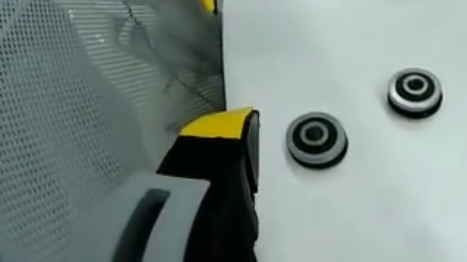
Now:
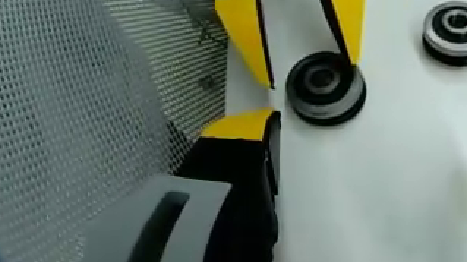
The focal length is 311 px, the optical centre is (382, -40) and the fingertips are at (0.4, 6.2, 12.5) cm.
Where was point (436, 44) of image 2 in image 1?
[399, 103]
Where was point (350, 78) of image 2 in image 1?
[335, 132]
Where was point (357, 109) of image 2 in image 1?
[342, 156]
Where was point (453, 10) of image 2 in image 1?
[411, 76]
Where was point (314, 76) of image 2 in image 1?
[308, 132]
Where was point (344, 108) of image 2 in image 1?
[331, 156]
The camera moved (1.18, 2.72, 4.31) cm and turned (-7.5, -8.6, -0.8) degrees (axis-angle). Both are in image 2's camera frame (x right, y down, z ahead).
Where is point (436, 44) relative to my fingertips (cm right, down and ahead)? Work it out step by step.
Match in image 1: (399, 103)
Lens distortion: too large to triangulate
Depth ≈ 17.3 cm
Right of the camera ≈ 3.2 cm
Down from the camera ≈ 4.9 cm
Offset = (right, down, depth) - fingertips = (3.2, 4.9, 17.3) - (0.4, 6.2, 12.5) = (2.8, -1.3, 4.8) cm
Is that point where the fingertips would close? no
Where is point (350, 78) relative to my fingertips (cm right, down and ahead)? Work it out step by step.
Match in image 1: (335, 132)
Lens distortion: too large to triangulate
Depth ≈ 15.5 cm
Right of the camera ≈ -1.7 cm
Down from the camera ≈ 6.2 cm
Offset = (right, down, depth) - fingertips = (-1.7, 6.2, 15.5) - (0.4, 6.2, 12.5) = (-2.1, 0.0, 3.0) cm
Is that point where the fingertips would close? no
